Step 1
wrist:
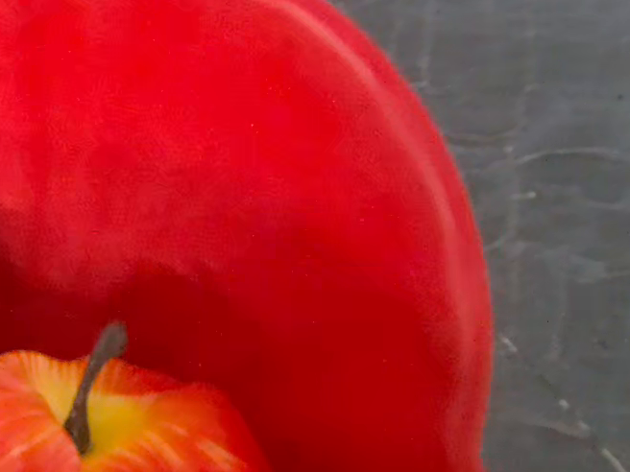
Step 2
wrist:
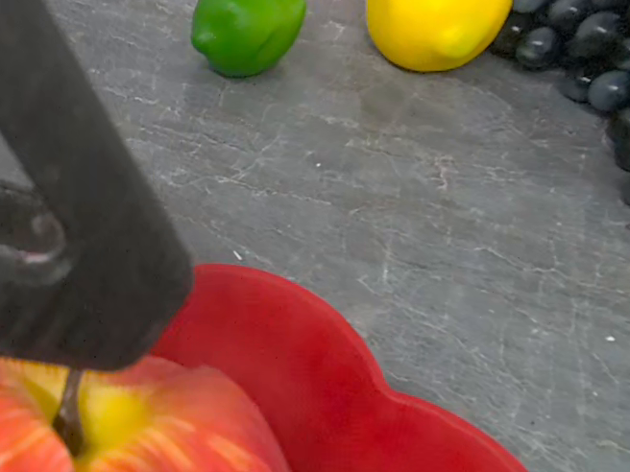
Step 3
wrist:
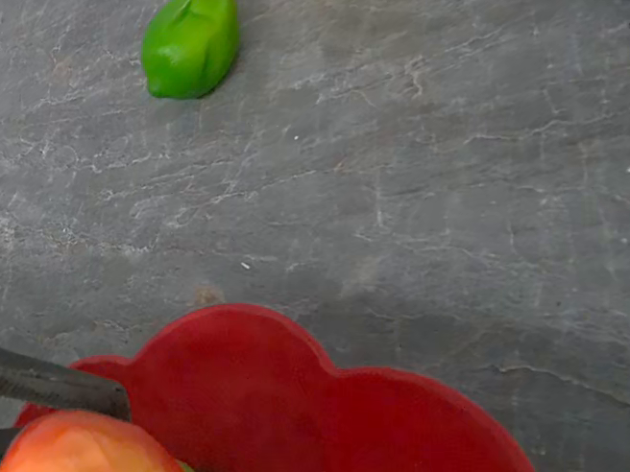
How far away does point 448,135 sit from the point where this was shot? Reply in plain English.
The depth is 33.8 centimeters.

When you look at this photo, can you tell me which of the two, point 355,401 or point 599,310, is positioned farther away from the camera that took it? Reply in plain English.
Point 599,310 lies farther out.

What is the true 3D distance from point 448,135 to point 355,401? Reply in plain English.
Best guess: 13.9 centimeters.

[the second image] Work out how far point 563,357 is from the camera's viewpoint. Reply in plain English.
It's 31.7 centimeters away.

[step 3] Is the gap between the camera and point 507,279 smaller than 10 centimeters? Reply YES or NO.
NO.

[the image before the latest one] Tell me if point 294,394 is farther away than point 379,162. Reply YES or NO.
NO.

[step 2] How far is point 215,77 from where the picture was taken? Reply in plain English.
It's about 38.7 centimeters away.

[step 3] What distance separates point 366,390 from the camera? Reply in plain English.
Roughly 24.2 centimeters.

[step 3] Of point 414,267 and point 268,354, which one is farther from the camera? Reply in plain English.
It's point 414,267.

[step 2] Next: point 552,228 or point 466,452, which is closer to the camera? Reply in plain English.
The nearer one is point 466,452.

